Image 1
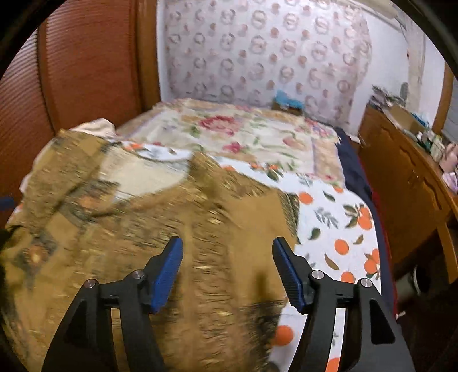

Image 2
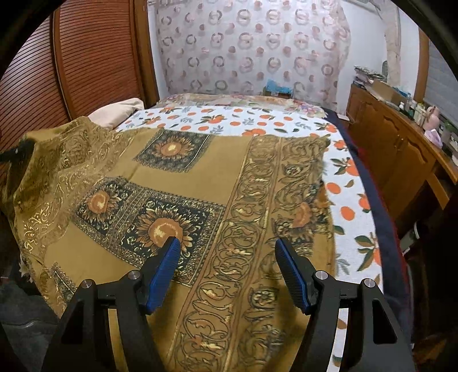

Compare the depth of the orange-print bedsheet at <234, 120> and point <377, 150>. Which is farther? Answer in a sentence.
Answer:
My answer is point <377, 150>.
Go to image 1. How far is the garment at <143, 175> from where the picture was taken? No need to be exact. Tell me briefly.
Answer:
About 24 cm.
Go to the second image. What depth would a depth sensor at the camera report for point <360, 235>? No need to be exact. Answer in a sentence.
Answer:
It's 17 cm away.
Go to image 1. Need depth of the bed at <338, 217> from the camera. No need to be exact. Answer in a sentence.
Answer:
It's about 20 cm away.
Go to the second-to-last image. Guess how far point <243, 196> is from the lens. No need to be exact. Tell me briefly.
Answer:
Somewhere near 20 cm.
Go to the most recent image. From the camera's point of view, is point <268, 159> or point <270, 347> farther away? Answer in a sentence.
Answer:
My answer is point <268, 159>.
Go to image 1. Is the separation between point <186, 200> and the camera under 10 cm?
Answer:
no
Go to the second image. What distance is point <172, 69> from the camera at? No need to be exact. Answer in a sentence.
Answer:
The camera is 179 cm from point <172, 69>.
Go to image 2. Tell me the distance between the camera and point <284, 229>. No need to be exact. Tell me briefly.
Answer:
About 17 cm.
